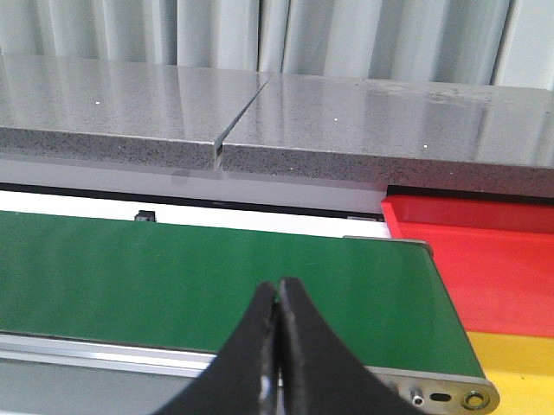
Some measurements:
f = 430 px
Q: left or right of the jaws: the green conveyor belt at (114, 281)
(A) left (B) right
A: A
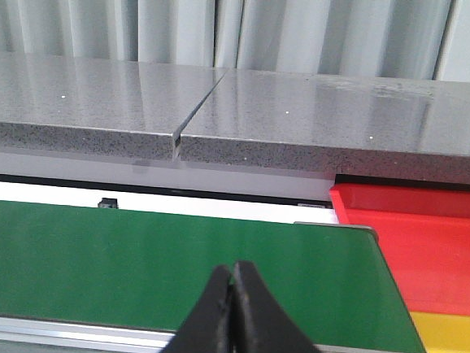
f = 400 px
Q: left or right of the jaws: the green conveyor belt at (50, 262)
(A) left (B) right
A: A
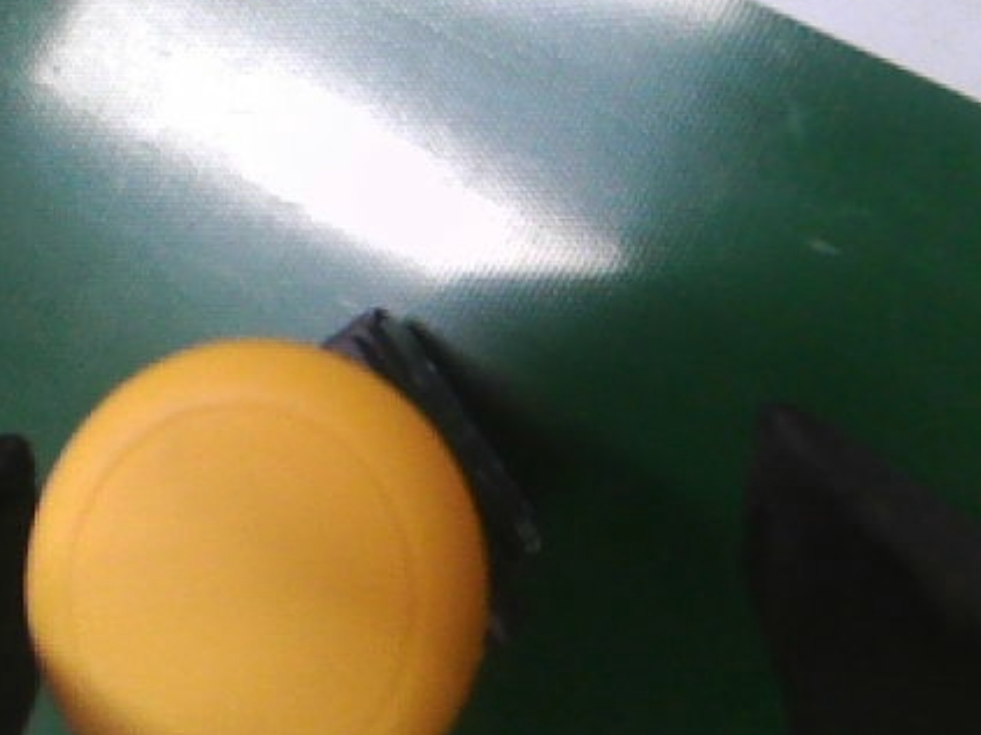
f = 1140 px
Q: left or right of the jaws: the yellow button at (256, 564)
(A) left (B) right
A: A
